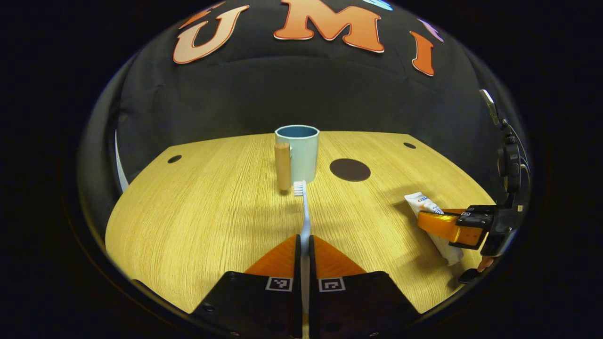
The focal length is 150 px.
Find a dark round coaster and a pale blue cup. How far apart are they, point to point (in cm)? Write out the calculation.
Dark round coaster: at (349, 169), depth ≈ 34.1 cm
Pale blue cup: at (301, 153), depth ≈ 24.9 cm
Difference across the image ≈ 11.7 cm
Depth difference = 34.1 − 24.9 = 9.2 cm
Total distance = √(difference across the image² + depth difference²) = √(11.7² + 9.2²) = 14.9 cm
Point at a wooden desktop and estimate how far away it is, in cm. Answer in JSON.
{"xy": [212, 226], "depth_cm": 20.0}
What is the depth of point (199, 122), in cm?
46.1
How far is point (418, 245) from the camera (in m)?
0.16
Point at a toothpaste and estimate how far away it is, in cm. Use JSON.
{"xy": [426, 203], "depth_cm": 19.1}
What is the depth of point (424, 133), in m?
0.58
